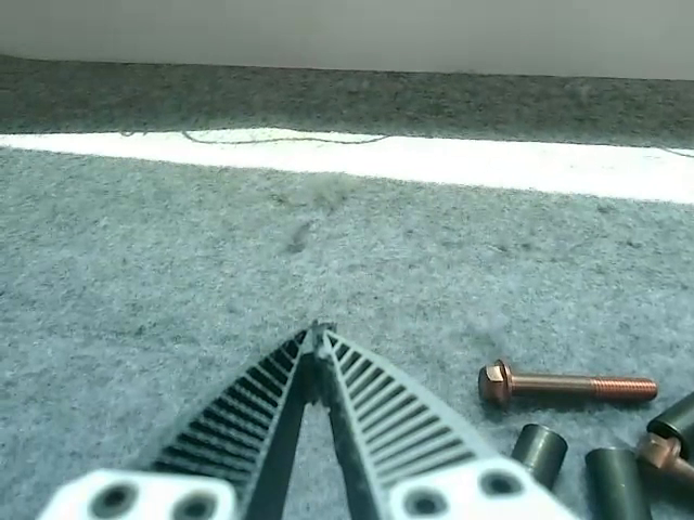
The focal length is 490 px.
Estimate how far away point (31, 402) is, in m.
0.222
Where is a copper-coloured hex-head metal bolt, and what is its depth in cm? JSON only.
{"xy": [497, 384], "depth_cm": 20.6}
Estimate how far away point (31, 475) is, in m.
0.200
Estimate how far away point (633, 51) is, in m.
0.401
